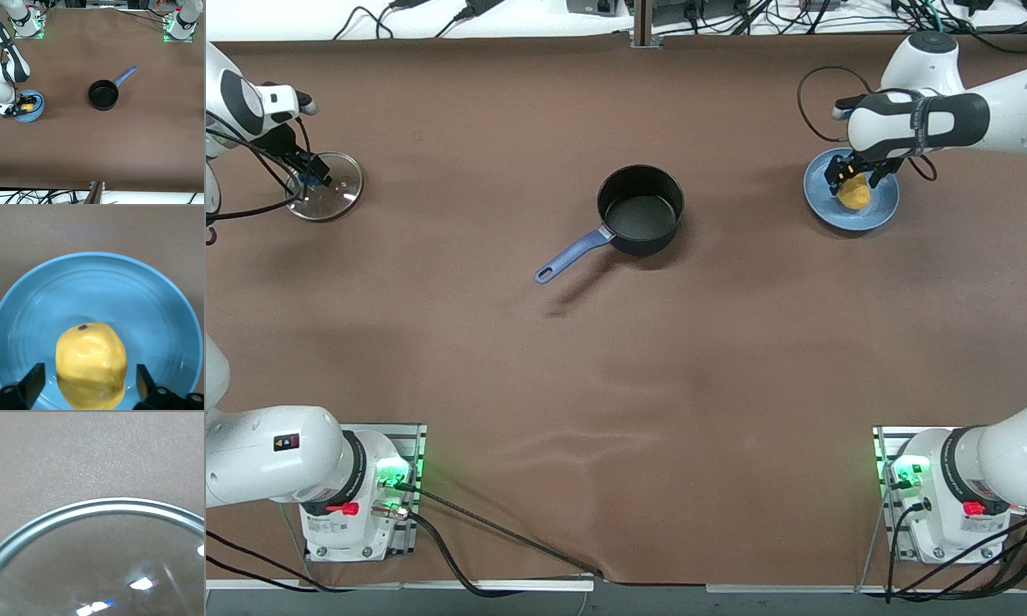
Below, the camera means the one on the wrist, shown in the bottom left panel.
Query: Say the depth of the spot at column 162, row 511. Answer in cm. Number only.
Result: 17.8
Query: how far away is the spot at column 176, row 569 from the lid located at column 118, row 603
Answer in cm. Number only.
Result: 3.4
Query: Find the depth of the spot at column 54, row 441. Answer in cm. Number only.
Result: 18.7
